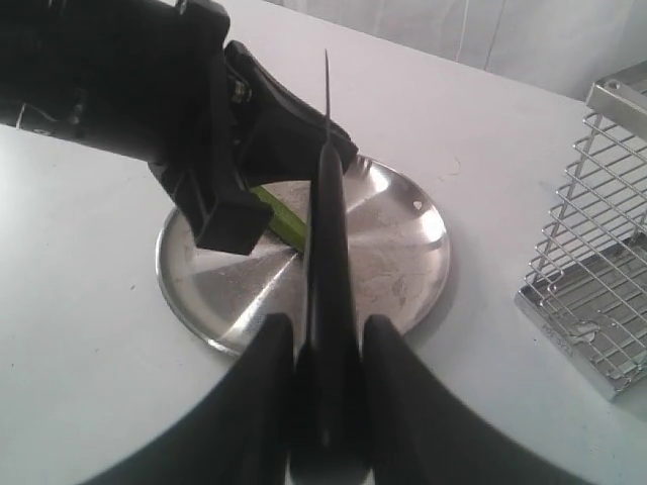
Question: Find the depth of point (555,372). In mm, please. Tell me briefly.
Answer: Maybe 396 mm.

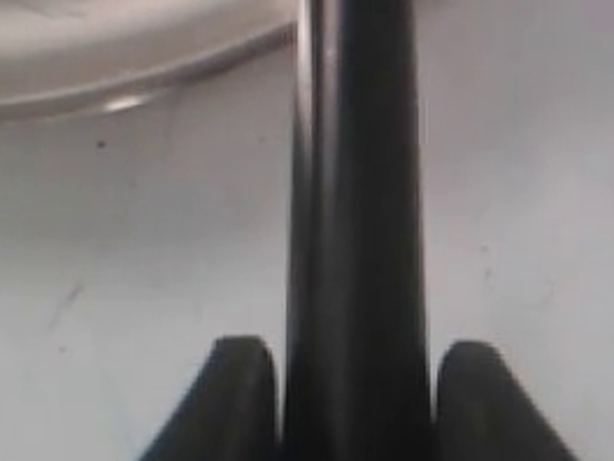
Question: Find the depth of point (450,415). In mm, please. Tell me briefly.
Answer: Maybe 107 mm.

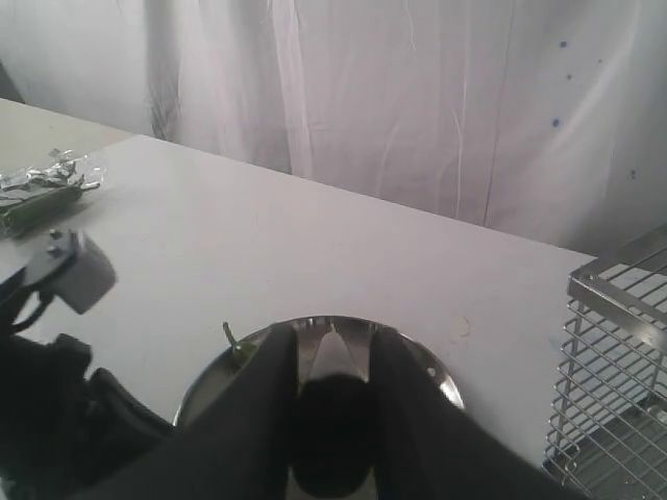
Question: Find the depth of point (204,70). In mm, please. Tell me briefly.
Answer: Maybe 1101 mm.

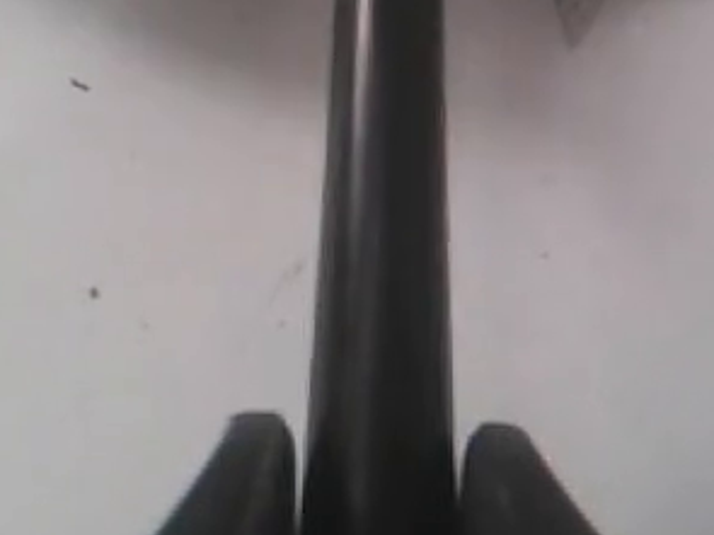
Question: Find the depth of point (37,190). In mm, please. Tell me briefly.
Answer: Maybe 173 mm.

